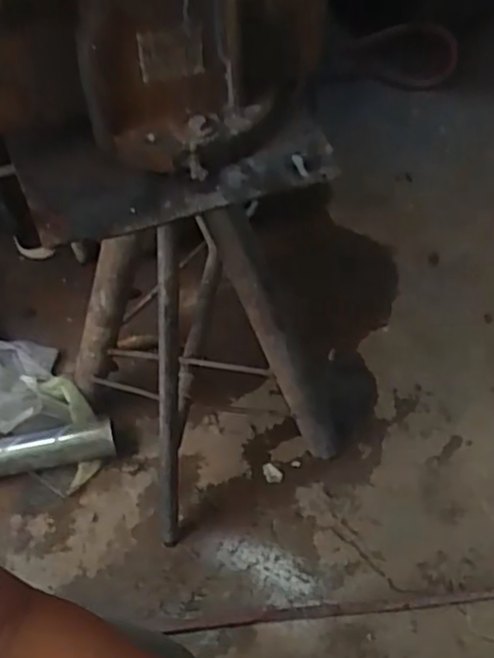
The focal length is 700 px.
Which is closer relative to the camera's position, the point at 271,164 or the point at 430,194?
the point at 271,164

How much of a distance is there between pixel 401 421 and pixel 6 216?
2.263 feet

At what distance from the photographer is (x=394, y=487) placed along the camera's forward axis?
2.924ft

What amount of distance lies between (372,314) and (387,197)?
0.250 metres

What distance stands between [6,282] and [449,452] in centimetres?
76.4

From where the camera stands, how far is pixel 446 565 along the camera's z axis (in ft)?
2.680

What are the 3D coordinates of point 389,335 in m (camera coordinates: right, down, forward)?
(0.218, 0.013, 1.063)

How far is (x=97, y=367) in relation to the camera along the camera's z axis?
3.030 ft

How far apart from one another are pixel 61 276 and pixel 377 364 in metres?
0.525

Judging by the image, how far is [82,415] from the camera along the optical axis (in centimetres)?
95.0

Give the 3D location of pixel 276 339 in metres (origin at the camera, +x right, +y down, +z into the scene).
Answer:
(0.035, 0.015, 0.830)

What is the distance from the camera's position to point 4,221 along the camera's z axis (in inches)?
45.73

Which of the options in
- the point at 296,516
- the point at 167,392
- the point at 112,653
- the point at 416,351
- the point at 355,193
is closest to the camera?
the point at 112,653

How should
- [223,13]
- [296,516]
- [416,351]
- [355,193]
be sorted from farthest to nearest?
1. [355,193]
2. [416,351]
3. [296,516]
4. [223,13]

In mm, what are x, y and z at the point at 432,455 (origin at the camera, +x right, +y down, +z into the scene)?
(253, 172, 925)

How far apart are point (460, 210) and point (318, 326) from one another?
14.24 inches

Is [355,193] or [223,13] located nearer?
[223,13]

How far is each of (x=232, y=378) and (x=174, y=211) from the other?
408 millimetres

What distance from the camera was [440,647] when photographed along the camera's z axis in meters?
0.757

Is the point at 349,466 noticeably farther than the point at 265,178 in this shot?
Yes

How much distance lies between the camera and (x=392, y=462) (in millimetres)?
916

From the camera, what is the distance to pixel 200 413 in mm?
985

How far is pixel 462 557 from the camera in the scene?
32.34 inches
